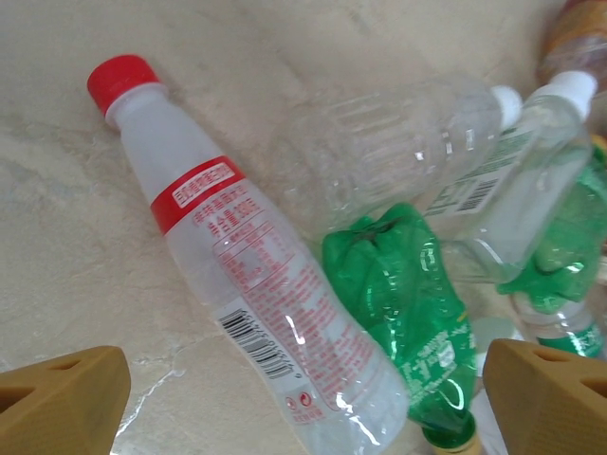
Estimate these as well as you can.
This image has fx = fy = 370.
<question>Tell me the distance from the camera to the spot at 13,94. (Unit: cm)</question>
<answer>Somewhere near 16.6cm.</answer>
<question>Tell me: the spot at 182,297 or the spot at 506,89, which is nearer the camera?</question>
<answer>The spot at 182,297 is nearer the lens.</answer>
<question>Please tell me the depth of the spot at 257,133 as seen from the camera. (Unit: cm)</question>
<answer>Roughly 21.0cm from the viewpoint.</answer>
<question>depth from camera for the spot at 218,38
(Unit: cm)</question>
<answer>About 20.5cm.</answer>
